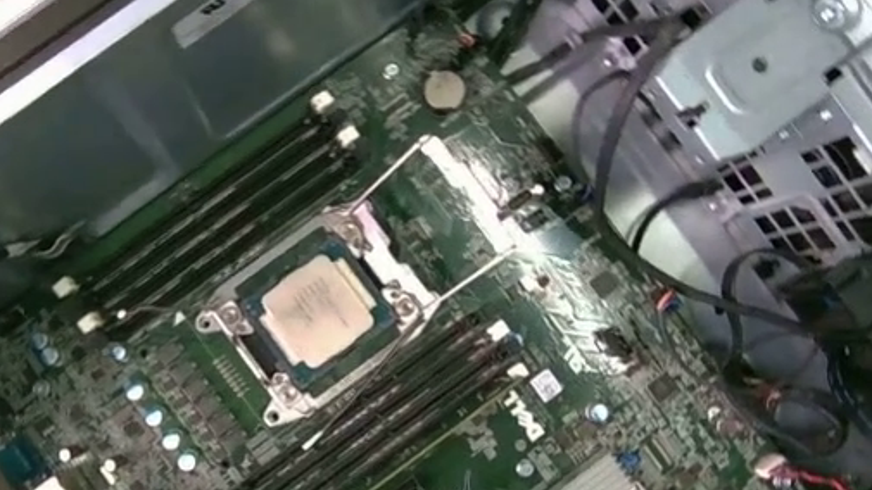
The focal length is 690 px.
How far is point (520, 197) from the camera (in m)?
0.322
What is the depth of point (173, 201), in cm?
33.1
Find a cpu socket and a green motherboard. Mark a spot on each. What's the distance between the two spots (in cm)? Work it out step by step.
Cpu socket: at (316, 309), depth ~ 32.3 cm
Green motherboard: at (363, 356), depth ~ 33.0 cm
Gap across the image ~ 3.1 cm
Depth gap = 33.0 - 32.3 = 0.7 cm
Total distance = sqrt(gap across the image**2 + depth gap**2) = sqrt(3.1**2 + 0.7**2) = 3.2 cm
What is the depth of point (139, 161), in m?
0.288
